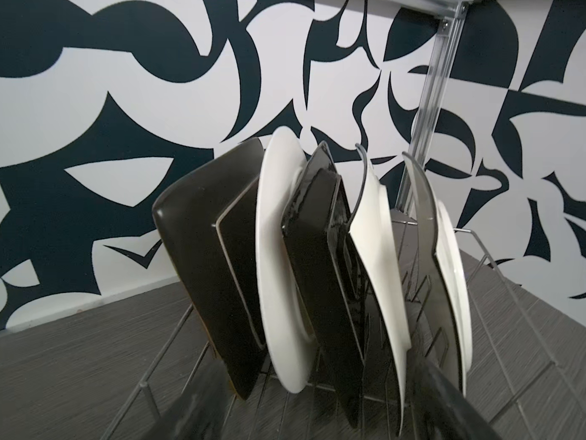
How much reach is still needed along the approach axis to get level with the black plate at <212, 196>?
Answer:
roughly 0.151 m
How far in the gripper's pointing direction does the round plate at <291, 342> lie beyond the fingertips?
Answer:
roughly 0.090 m
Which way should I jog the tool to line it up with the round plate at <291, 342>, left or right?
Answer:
left
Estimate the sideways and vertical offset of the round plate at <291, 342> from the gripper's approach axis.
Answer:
left: 0.022 m and down: 0.093 m
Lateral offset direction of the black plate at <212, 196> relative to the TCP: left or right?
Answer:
left
